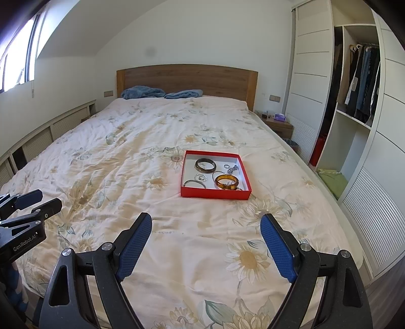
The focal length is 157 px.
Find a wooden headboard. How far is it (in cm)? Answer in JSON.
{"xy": [187, 78], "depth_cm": 169.3}
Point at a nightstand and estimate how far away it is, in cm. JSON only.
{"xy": [277, 124], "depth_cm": 170.6}
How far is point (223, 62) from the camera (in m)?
1.614
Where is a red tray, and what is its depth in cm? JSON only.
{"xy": [215, 195], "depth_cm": 44.2}
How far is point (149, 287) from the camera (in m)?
0.217
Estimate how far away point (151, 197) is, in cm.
43.4
